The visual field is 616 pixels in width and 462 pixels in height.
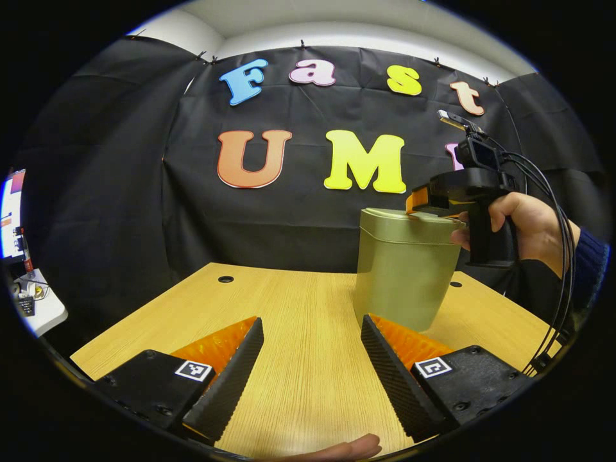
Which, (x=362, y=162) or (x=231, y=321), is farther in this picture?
(x=362, y=162)

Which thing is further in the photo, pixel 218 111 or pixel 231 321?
pixel 218 111

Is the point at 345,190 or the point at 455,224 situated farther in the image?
the point at 345,190

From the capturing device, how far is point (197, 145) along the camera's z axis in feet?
2.458

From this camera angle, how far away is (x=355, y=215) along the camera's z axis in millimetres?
828

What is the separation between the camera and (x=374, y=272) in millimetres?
357

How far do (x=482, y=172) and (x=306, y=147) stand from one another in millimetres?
770

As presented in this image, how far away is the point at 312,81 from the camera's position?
30.02 inches

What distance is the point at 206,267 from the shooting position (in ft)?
2.391

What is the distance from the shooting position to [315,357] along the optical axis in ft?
1.035

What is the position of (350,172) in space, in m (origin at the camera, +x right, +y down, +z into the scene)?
(0.178, -0.283, 0.834)

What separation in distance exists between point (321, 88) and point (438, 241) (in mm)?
955

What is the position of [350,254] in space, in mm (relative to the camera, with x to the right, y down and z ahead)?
(173, 109, 825)

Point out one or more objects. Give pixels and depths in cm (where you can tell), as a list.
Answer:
- pale olive garbage bin [405,276]: 33.7 cm
- lit screen [11,212]
- wooden table [290,302]: 52.8 cm

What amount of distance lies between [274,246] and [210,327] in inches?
19.21

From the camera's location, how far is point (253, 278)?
672 millimetres

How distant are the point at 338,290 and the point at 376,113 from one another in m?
0.904

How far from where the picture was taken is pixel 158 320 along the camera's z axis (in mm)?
344
